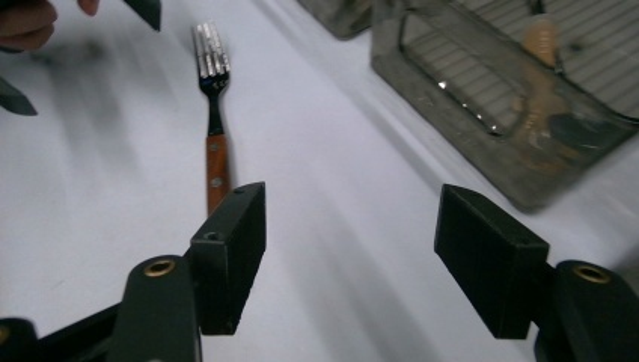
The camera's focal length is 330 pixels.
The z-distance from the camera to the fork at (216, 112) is 9.0 inches.
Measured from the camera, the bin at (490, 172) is 7.1 inches away.
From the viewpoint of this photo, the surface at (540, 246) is 2.7 inches away.
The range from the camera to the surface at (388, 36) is 7.9 inches.
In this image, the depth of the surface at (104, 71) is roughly 10.5 inches.
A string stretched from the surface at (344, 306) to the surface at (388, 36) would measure 6.2 inches.
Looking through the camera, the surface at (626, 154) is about 7.3 inches away.
